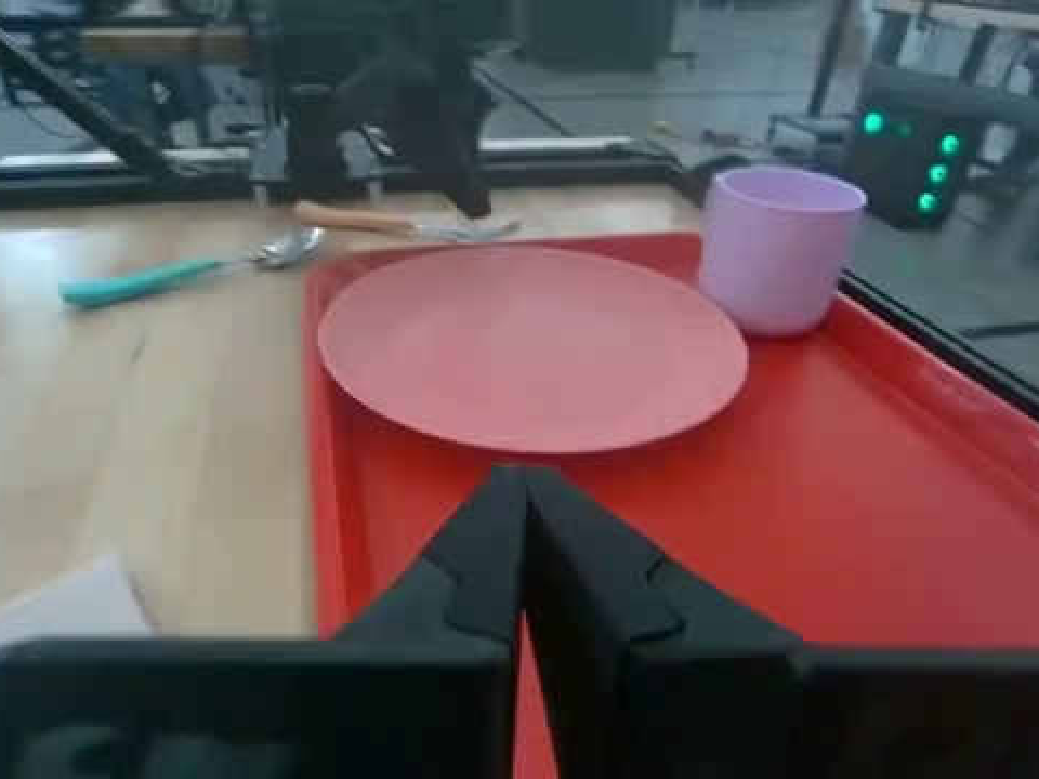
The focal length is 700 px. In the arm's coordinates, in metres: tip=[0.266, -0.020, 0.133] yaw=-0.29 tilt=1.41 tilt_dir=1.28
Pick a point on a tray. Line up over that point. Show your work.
Tray: pixel (873, 500)
Going straight down, the gripper lands: below the image
Error right in the image: about 0.183 m
Error up in the image: about 0.167 m
Image right, in the arm's axes = (cos(yaw), sin(yaw)) = (cos(-0.29), sin(-0.29)) = (0.958, -0.286)
Image up, in the arm's axes = (-sin(yaw), cos(yaw)) = (0.286, 0.958)
Move = error right * image right + error up * image up = 0.183 * (0.958, -0.286) + 0.167 * (0.286, 0.958) = (0.223, 0.108) m
New position = tip + move = (0.266, -0.020) + (0.223, 0.108) = (0.489, 0.088) m
Length of the move = sqrt(0.223^2 + 0.108^2) = 0.248 m
Lined up already (within 0.02 m)? 0.248 >= 0.02, so no
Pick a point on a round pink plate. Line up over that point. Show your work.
Round pink plate: pixel (516, 347)
Going straight down, the gripper lands: below the image
Error right in the image: about 0.026 m
Error up in the image: about 0.296 m
Image right, in the arm's axes = (cos(yaw), sin(yaw)) = (cos(-0.29), sin(-0.29)) = (0.958, -0.286)
Image up, in the arm's axes = (-sin(yaw), cos(yaw)) = (0.286, 0.958)
Move = error right * image right + error up * image up = 0.026 * (0.958, -0.286) + 0.296 * (0.286, 0.958) = (0.110, 0.276) m
New position = tip + move = (0.266, -0.020) + (0.110, 0.276) = (0.376, 0.256) m
Length of the move = sqrt(0.110^2 + 0.276^2) = 0.297 m
Lined up already (within 0.02 m)? 0.297 >= 0.02, so no
